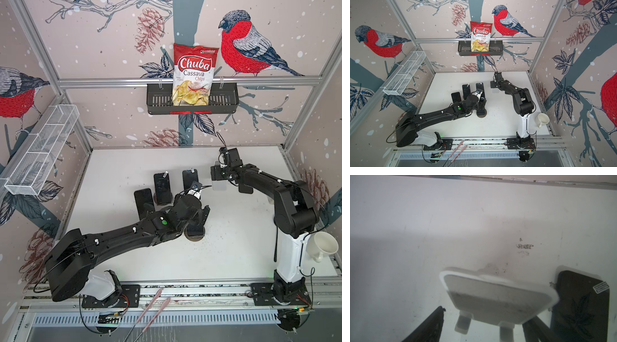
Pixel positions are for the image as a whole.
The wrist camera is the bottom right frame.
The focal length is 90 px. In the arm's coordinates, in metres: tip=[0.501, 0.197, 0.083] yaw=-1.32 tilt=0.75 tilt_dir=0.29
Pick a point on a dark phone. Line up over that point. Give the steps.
Dark phone: pixel (581, 305)
Where the gripper would land: (484, 301)
Gap right in the picture ~ 0.151 m
Gap up in the picture ~ -0.003 m
Picture right, in the arm's axes = (cos(yaw), sin(yaw)) = (cos(-1.32), sin(-1.32)) = (0.248, -0.969)
Picture up, in the arm's axes = (-sin(yaw), cos(yaw)) = (0.969, 0.248)
Move = gap right * picture right + gap up * picture up = 0.151 * (0.248, -0.969) + (-0.003) * (0.969, 0.248) = (0.035, -0.147) m
New position = tip + move = (0.501, 0.197) + (0.035, -0.147) = (0.536, 0.050) m
Length of the move = sqrt(0.035**2 + (-0.147)**2) = 0.151 m
Lined up to begin with (within 0.02 m)? 0.151 >= 0.02, so no
